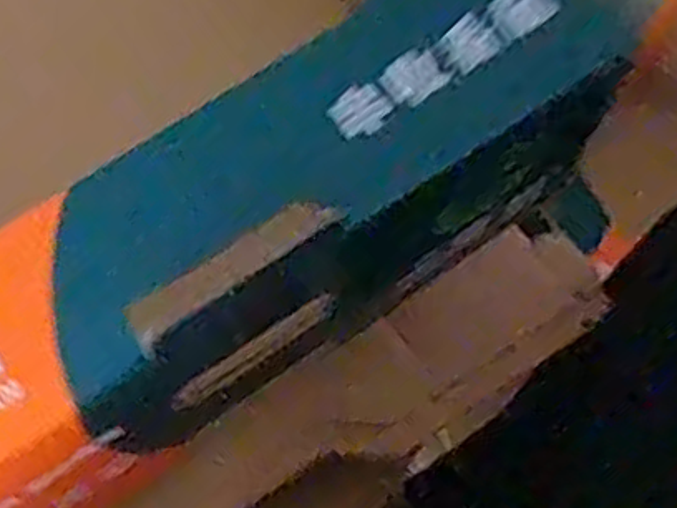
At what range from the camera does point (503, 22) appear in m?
0.329

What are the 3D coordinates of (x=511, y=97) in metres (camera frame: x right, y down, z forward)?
(0.051, -0.047, 0.324)

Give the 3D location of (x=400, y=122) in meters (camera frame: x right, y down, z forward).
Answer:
(0.018, -0.040, 0.321)

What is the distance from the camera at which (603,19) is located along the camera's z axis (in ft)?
1.088

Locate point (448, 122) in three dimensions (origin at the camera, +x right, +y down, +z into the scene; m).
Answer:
(0.033, -0.040, 0.322)

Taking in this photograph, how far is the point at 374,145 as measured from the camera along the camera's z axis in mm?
317

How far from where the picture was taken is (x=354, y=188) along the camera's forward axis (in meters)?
0.316

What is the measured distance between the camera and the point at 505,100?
1.063 ft

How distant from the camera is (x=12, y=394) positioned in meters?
0.271

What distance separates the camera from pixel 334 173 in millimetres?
313

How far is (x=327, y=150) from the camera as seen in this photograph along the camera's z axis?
1.029 feet

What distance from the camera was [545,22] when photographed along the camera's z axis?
1.073 ft
